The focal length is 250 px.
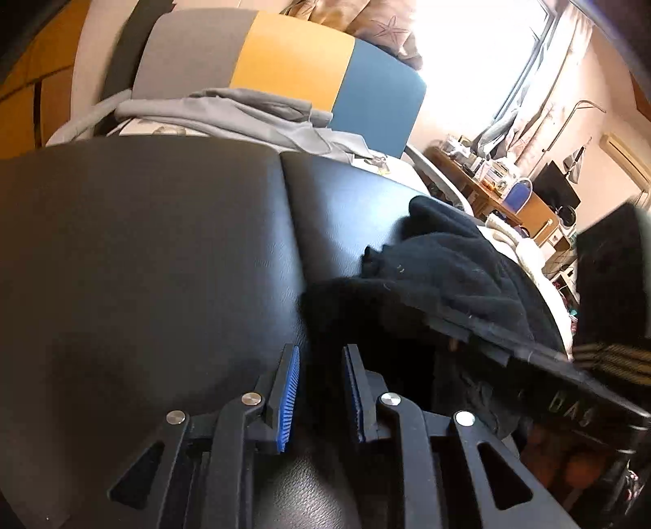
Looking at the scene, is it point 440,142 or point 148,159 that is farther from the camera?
point 440,142

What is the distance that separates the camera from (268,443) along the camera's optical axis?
2.45 inches

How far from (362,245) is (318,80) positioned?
0.797 m

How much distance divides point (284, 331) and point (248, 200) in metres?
0.163

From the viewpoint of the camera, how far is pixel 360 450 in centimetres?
6.4

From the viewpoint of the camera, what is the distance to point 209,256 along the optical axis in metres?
0.201

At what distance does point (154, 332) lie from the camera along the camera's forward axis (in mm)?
142

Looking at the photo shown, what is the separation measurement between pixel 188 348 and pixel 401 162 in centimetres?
97.9

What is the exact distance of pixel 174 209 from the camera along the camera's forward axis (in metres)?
0.217

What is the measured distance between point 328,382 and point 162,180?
0.281m

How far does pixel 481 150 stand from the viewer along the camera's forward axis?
3.971ft

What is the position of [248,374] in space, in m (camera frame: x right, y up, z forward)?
(-0.047, -0.059, 0.151)

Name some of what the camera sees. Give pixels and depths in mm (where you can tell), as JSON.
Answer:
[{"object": "grey garment", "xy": [244, 114], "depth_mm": 581}, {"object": "black padded table", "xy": [163, 252], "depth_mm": 183}, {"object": "black garment", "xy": [440, 281]}]

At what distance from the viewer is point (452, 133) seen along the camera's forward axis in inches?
47.11

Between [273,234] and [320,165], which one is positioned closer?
[273,234]

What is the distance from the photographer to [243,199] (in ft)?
0.867

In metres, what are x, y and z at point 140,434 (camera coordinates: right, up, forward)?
(-0.107, -0.089, 0.099)

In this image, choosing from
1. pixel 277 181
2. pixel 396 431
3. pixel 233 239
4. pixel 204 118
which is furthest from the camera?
pixel 204 118
